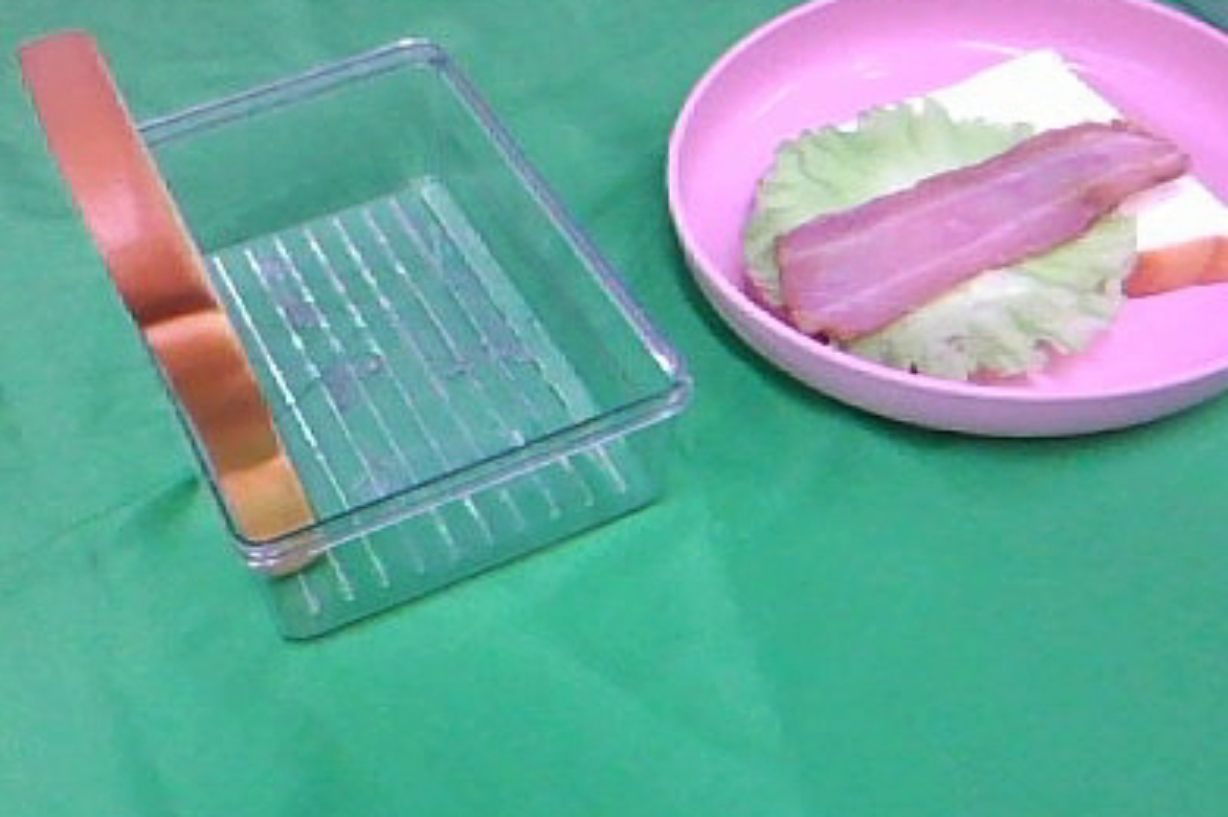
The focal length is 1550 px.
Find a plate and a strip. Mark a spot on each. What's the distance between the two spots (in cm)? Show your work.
Plate: at (852, 51), depth ≈ 56.0 cm
Strip: at (858, 265), depth ≈ 46.5 cm
Gap across the image ≈ 9.8 cm
Depth gap = 56.0 − 46.5 = 9.5 cm
Straight-line distance = √(gap across the image² + depth gap²) = √(9.8² + 9.5²) = 13.6 cm
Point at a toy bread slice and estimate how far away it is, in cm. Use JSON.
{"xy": [1195, 240], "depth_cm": 48.2}
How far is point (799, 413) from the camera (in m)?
0.478
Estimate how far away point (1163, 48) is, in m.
0.541
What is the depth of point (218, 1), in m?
0.639
